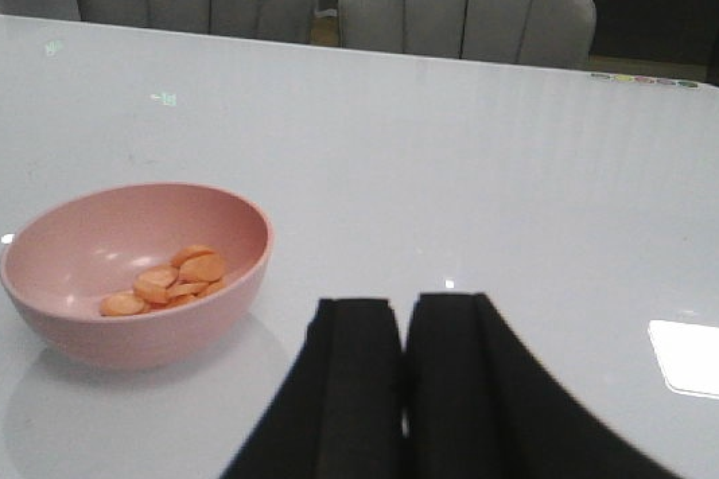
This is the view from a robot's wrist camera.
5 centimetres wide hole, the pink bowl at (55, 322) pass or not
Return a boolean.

False

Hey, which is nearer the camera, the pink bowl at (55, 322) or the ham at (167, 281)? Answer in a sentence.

The pink bowl is in front.

